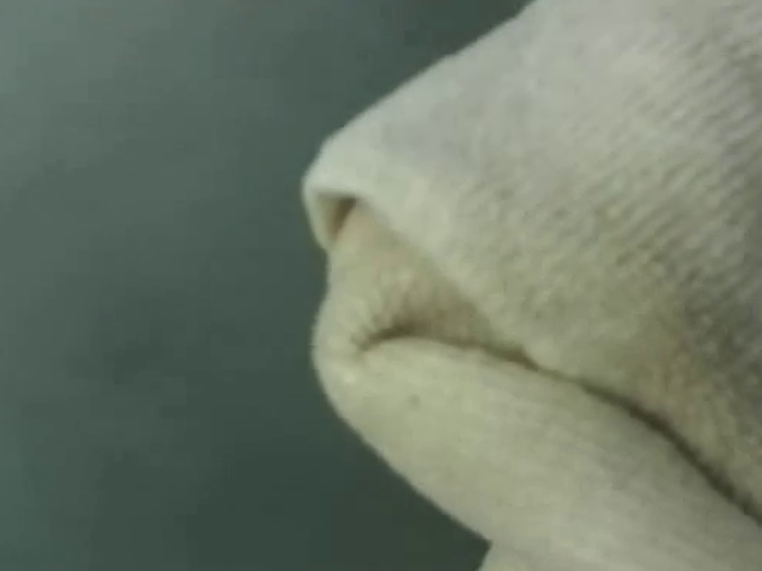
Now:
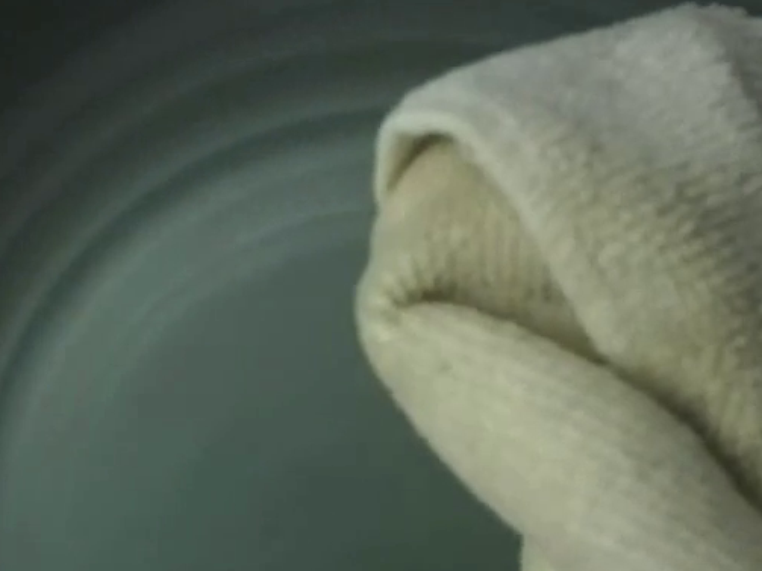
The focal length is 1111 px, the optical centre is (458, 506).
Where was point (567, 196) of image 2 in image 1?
moved
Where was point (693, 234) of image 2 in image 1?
moved
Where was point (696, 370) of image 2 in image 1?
moved
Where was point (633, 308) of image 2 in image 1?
moved
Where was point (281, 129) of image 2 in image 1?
out of view
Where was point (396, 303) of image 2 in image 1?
moved
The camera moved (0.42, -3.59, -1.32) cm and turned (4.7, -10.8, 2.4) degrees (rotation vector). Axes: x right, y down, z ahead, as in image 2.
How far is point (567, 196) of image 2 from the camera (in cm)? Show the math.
In image 1: it moved, so can't triangulate
Estimated depth ≈ 13.2 cm
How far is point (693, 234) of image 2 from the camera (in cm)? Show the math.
In image 1: it moved, so can't triangulate
Estimated depth ≈ 13.4 cm
